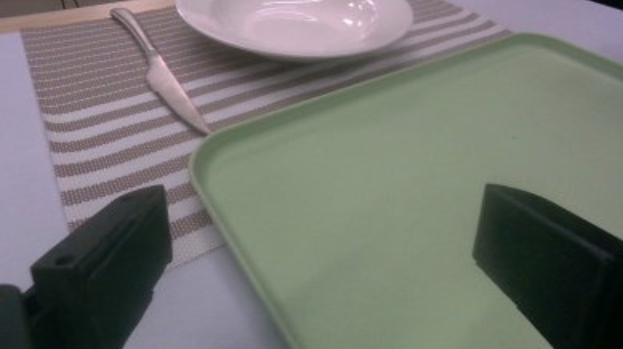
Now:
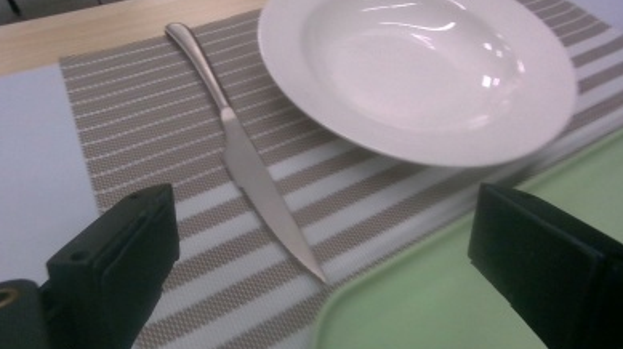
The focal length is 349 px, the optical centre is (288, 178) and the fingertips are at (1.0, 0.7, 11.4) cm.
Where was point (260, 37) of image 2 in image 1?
[177, 1]
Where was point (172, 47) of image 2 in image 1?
[115, 23]
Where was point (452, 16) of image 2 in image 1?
out of view
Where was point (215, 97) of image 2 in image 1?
[144, 46]
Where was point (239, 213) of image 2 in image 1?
[154, 108]
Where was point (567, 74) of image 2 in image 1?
[406, 7]
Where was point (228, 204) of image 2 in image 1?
[145, 103]
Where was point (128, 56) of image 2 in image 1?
[79, 28]
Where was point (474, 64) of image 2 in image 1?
[344, 17]
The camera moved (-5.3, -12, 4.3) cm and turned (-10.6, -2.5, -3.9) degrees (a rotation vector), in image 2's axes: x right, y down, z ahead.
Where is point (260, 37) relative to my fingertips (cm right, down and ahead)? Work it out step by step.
In image 1: (177, 1)
Lens distortion: small
Corrected for the turn = (177, 1) rotated by (10.6, 2.5, 3.9) degrees = (197, -94)
Disparity in y = -94 - 37 = -131 px
Pixels from centre = -94 - 178 = -272 px
Depth = (focal length × move down - pixels from centre × move ahead) / disparity = (349 × (-12) - (-272) × 4.3) / (-131) = (-4188 - (-1169.6)) / (-131) = -3018.4 / (-131) = 23.0 cm
Right of the camera = (x - centre x) × depth / focal length = (260 - 288) × 23.0 / 349 = -1.8 cm
Down from the camera = (y - centre y) × depth / focal length = (37 - 178) × 23.0 / 349 = -9.3 cm
From the fingertips = (right, down, depth) - fingertips = (-1.8, -9.3, 23.0) - (1.0, 0.7, 11.4) = (-2.8, -10.0, 11.6) cm
Would closing now pinch that exact spot? no
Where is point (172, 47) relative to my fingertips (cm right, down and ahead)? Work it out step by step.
In image 1: (115, 23)
Lens distortion: small
Corrected for the turn = (115, 23) rotated by (10.6, 2.5, 3.9) degrees = (130, -70)
Disparity in y = -70 - 47 = -117 px
Pixels from centre = -70 - 178 = -248 px
Depth = (focal length × move down - pixels from centre × move ahead) / disparity = (349 × (-12) - (-248) × 4.3) / (-117) = (-4188 - (-1066.4)) / (-117) = -3121.6 / (-117) = 26.7 cm
Right of the camera = (x - centre x) × depth / focal length = (172 - 288) × 26.7 / 349 = -8.9 cm
Down from the camera = (y - centre y) × depth / focal length = (47 - 178) × 26.7 / 349 = -10.0 cm
From the fingertips = (right, down, depth) - fingertips = (-8.9, -10.0, 26.7) - (1.0, 0.7, 11.4) = (-9.9, -10.7, 15.3) cm
Would closing now pinch that exact spot? no
